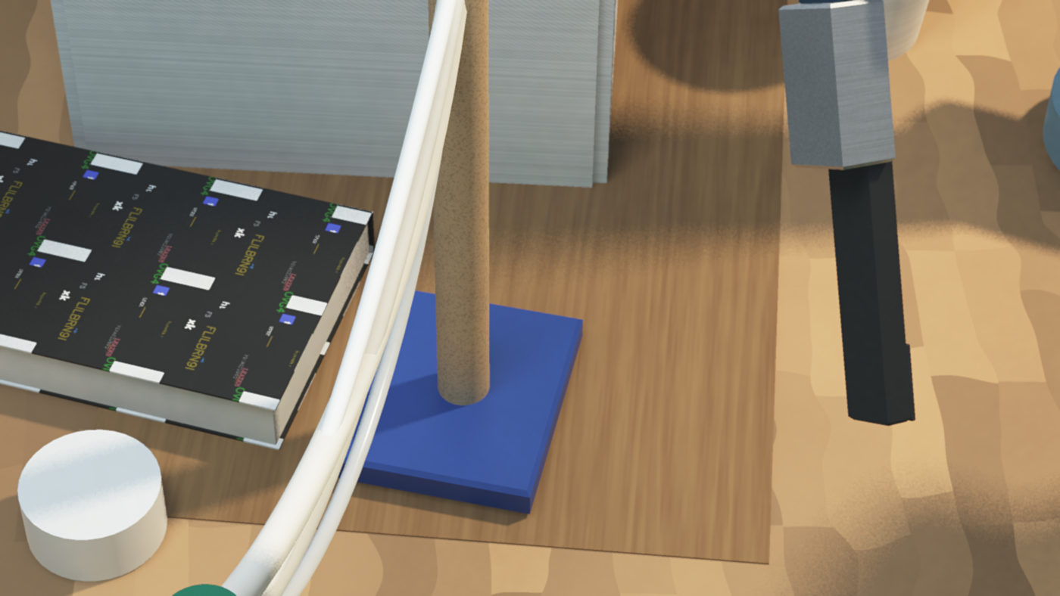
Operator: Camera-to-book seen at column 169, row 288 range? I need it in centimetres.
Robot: 113.1 cm
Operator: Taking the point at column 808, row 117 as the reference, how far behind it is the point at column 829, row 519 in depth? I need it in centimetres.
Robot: 37.1 cm
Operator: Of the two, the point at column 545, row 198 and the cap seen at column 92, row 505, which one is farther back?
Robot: the point at column 545, row 198
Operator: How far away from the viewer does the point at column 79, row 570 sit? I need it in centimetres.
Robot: 104.6 cm
